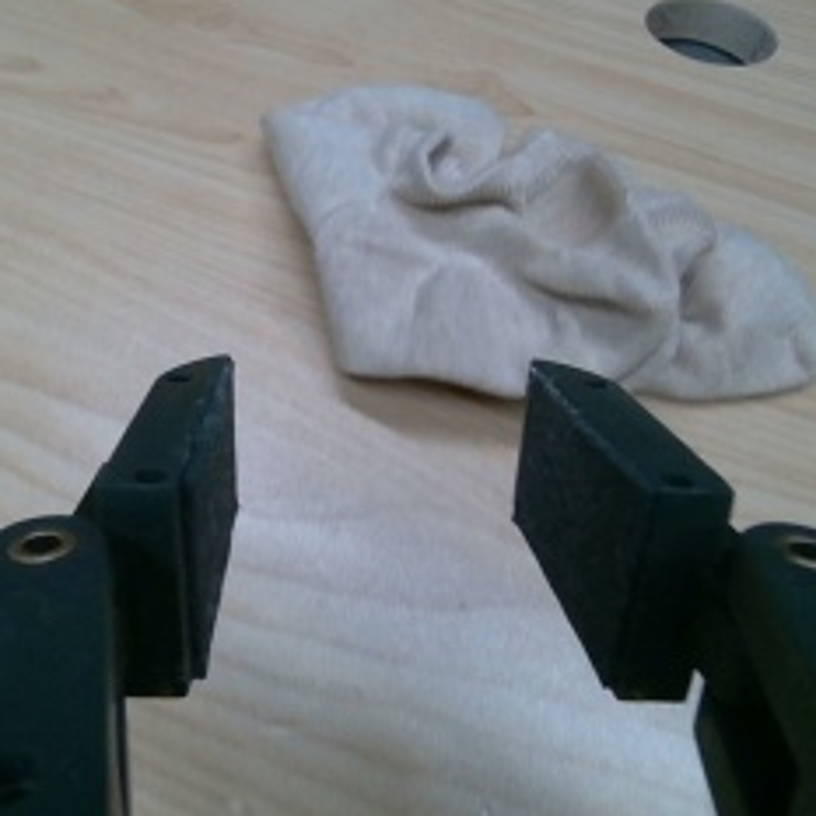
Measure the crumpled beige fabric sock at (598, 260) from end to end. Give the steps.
True size ≈ 13.6 cm
Edge pixels: (299, 218), (809, 291)
Apparent size = √((809 − 299)² + (291 − 218)²) = 515 px
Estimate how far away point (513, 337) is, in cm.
17.8
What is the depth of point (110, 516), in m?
0.073
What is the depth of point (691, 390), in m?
0.190
